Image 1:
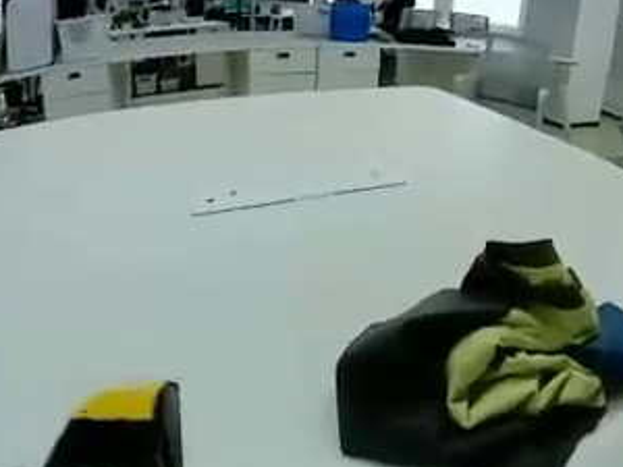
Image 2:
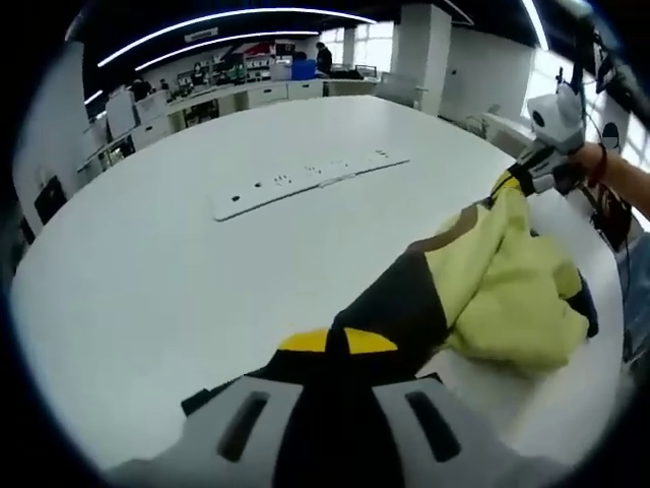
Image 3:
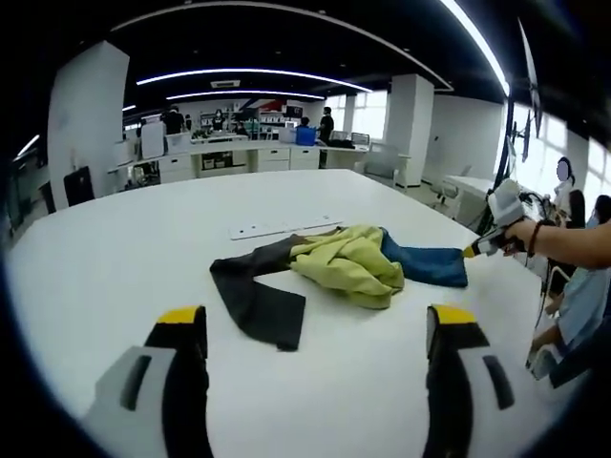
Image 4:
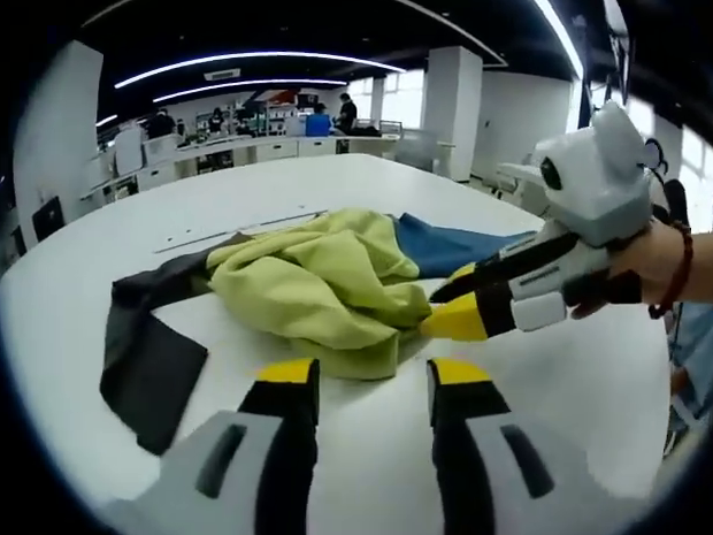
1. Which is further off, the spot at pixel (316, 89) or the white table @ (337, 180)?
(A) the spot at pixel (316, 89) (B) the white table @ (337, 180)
A
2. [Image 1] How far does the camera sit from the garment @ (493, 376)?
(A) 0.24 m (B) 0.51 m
A
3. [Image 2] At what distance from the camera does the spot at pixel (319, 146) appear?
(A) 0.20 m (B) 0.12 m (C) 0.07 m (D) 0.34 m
D
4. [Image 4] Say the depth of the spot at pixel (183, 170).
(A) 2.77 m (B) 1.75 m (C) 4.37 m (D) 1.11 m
B
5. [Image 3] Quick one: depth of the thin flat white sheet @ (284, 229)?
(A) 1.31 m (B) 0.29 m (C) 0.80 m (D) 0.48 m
D
